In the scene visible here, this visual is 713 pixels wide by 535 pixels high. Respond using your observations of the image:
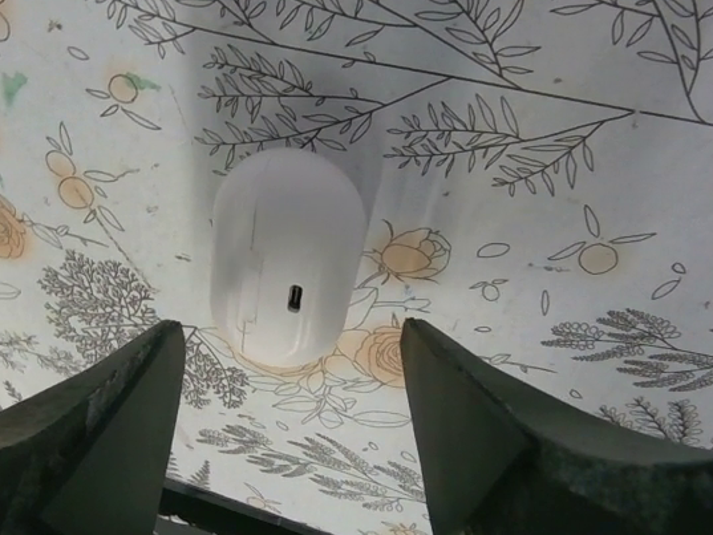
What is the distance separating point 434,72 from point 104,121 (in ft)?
0.300

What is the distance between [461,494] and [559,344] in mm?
81

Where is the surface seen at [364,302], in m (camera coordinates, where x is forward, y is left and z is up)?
(0.175, -0.002, -0.010)

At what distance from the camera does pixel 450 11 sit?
4.92 inches

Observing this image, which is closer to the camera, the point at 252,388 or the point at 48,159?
the point at 48,159

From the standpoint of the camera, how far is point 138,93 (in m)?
0.148

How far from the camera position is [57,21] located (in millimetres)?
140

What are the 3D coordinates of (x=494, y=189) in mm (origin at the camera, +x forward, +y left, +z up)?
(147, -34, 20)

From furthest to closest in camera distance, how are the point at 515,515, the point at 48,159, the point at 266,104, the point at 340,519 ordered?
the point at 340,519 → the point at 48,159 → the point at 266,104 → the point at 515,515

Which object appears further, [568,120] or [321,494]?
[321,494]

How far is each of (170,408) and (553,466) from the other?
0.313ft

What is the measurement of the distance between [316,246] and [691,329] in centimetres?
10.2

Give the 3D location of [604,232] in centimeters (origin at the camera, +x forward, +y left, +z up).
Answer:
(14.9, -6.1, 0.9)

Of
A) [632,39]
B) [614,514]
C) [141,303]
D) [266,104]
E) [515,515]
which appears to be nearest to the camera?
[614,514]

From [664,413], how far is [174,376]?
0.464 ft

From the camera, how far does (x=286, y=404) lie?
20.8cm

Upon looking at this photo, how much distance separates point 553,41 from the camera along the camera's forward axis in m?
0.126

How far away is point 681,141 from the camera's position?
133mm

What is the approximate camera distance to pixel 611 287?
15.7 centimetres

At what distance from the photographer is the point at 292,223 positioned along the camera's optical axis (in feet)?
0.450

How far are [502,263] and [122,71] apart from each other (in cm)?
11.3

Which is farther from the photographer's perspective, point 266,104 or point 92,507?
point 266,104

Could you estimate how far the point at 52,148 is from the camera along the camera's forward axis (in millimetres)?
163
